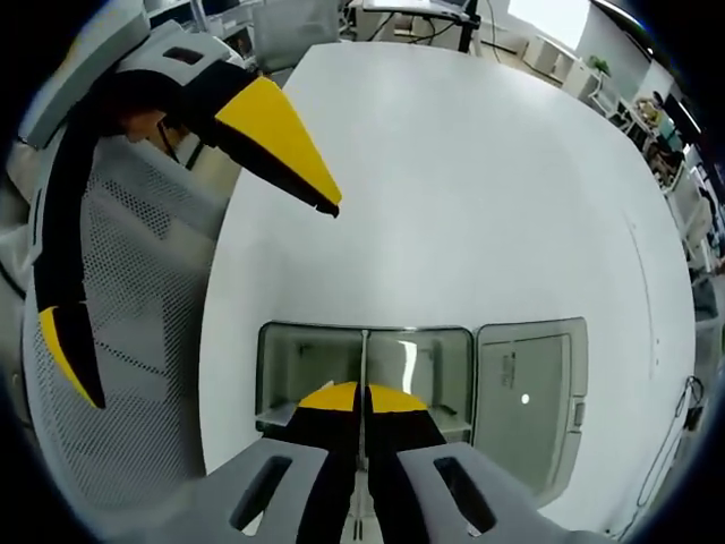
estimated depth of the box at (307, 357) - 0.158 metres
estimated depth of the point at (346, 83) - 0.274 metres
estimated depth of the point at (410, 264) - 0.179 metres
estimated depth of the point at (442, 90) - 0.267 metres
